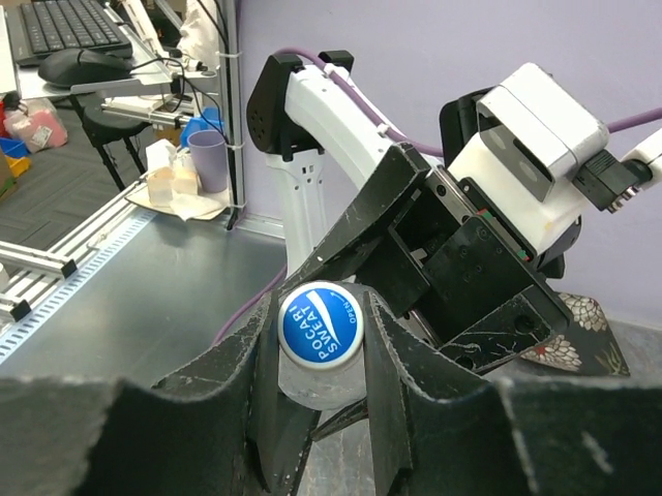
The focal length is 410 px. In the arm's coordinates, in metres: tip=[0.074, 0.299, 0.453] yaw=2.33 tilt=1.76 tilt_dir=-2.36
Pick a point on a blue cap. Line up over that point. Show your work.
Blue cap: pixel (321, 315)
Where the gripper would land: (323, 305)
Gap right in the picture ~ -0.002 m
Gap up in the picture ~ -0.013 m
Picture right, in the arm's axes = (cos(yaw), sin(yaw)) = (cos(2.33), sin(2.33)) = (-0.688, 0.725)
Picture up, in the arm's axes = (-sin(yaw), cos(yaw)) = (-0.725, -0.688)
Move = gap right * picture right + gap up * picture up = -0.002 * (-0.688, 0.725) + (-0.013) * (-0.725, -0.688) = (0.011, 0.007) m
Goal = tip + move = (0.074, 0.299) + (0.011, 0.007) = (0.085, 0.306) m
Distance to move = sqrt(0.011**2 + 0.007**2) = 0.013 m
Lined up before moving (within 0.02 m)? 0.013 < 0.02, so yes
